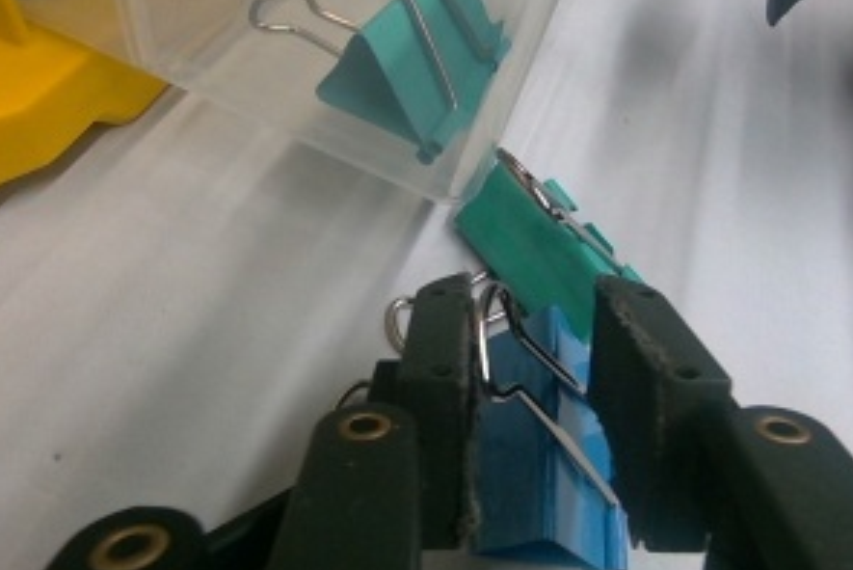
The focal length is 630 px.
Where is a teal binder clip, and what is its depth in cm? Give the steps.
Position in the image: (545, 253)
Endpoints: (504, 281), (574, 217)
Span in pixels = sqrt((574 - 504)^2 + (281 - 217)^2) = 95 px
Real span: about 2.1 cm
Distance = focal length * real span / span in pixels = 630 * 2.1 / 95 = 13.9 cm
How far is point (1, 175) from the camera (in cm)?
11.6
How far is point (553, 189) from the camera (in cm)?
15.4
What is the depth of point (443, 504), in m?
0.08
